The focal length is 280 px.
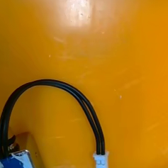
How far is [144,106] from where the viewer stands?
11.8 cm

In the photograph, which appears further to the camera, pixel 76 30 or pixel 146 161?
pixel 146 161

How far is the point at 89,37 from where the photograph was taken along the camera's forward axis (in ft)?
0.347

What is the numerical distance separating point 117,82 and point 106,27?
23 mm

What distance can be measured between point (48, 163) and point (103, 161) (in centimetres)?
2.3

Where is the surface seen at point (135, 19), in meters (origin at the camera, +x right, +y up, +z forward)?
(0.020, 0.025, 0.107)

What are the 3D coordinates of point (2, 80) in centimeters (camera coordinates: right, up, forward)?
(-3.1, 0.1, 10.4)

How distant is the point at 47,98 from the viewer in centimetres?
10.9

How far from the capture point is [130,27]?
0.108m

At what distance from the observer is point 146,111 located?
0.119 m

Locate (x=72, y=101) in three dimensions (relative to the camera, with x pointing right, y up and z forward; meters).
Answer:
(-0.005, -0.007, 0.112)

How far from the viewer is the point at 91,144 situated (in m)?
0.118

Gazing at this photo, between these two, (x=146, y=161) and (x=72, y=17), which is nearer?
(x=72, y=17)

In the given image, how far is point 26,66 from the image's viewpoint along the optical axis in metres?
0.104

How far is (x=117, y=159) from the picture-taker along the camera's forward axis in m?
0.123

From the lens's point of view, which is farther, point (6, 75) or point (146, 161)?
point (146, 161)

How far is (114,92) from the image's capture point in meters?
0.114

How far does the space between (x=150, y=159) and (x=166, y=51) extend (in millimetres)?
49

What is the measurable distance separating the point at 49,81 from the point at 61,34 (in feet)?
0.060

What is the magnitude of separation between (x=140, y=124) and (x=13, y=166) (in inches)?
2.17
